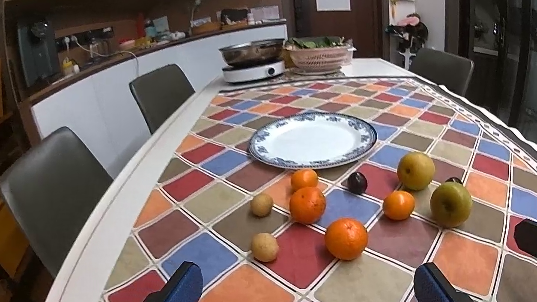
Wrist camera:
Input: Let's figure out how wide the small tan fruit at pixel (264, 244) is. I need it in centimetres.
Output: 2.6 centimetres
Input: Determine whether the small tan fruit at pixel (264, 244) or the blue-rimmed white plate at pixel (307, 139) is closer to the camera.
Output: The small tan fruit
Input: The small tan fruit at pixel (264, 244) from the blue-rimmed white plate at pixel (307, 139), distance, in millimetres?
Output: 261 millimetres
